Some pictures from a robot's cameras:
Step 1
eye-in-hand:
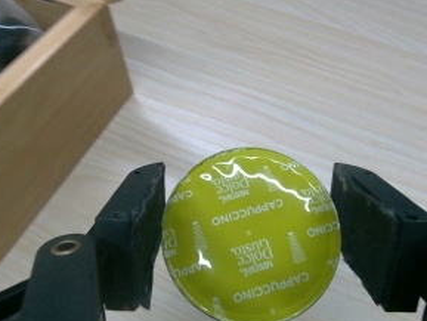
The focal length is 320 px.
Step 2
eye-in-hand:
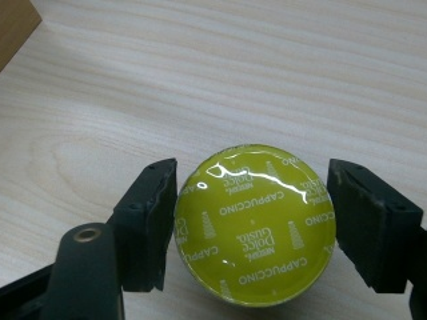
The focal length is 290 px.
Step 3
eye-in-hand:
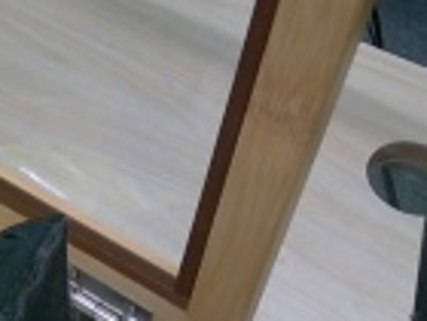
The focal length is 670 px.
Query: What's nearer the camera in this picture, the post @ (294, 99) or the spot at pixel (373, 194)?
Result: post @ (294, 99)
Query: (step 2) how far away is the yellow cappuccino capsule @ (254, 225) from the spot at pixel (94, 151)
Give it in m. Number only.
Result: 0.105
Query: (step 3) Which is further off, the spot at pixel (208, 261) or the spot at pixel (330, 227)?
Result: spot at pixel (330, 227)
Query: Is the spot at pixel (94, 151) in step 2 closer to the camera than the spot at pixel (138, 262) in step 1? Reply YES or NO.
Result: NO
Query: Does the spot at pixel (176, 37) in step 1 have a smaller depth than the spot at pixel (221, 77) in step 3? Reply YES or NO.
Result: NO
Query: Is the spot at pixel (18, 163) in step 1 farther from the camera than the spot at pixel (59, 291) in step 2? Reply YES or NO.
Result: YES
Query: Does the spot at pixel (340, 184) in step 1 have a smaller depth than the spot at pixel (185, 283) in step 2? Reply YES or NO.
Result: YES
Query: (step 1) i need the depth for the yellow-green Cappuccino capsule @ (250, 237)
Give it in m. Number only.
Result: 0.080
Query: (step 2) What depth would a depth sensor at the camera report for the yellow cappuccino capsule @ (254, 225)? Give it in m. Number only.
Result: 0.079
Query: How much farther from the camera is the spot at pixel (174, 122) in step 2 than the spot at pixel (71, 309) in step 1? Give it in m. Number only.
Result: 0.108
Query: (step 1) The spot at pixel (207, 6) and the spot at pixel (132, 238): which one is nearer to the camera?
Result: spot at pixel (132, 238)
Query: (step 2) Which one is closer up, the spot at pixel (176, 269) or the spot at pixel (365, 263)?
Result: spot at pixel (365, 263)
